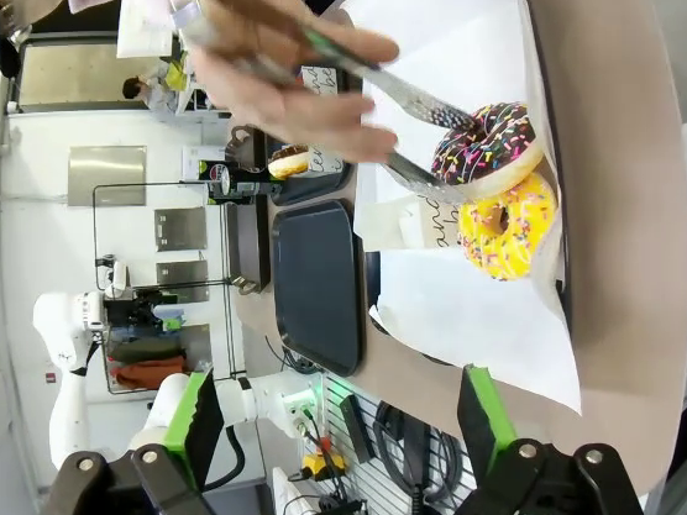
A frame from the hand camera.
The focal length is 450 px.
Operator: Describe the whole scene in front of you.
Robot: A person's hand is using metal tongs on sprinkled donuts that lie on white paper on a table. Dark trays sit nearby, and a white robot arm and a clothes rack stand in the background. The view is turned on its side, with your green-tipped gripper fingers at the edge.
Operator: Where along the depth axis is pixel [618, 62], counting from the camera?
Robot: The camera depth at pixel [618, 62] is 0.260 m.
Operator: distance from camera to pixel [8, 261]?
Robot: The distance from the camera to pixel [8, 261] is 3.360 m.
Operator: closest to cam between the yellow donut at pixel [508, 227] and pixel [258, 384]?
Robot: Of the two, the yellow donut at pixel [508, 227] and pixel [258, 384], the one nearest the camera is the yellow donut at pixel [508, 227].
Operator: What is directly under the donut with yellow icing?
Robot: White paper
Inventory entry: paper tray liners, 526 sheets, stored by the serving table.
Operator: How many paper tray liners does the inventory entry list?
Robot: 526 sheets
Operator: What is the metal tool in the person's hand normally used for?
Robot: Tongs are normally used for gripping and lifting food without touching it.
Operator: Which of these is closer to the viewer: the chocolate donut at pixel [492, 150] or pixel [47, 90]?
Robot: Of pixel [47, 90] and the chocolate donut at pixel [492, 150], the one nearer the lens is the chocolate donut at pixel [492, 150].
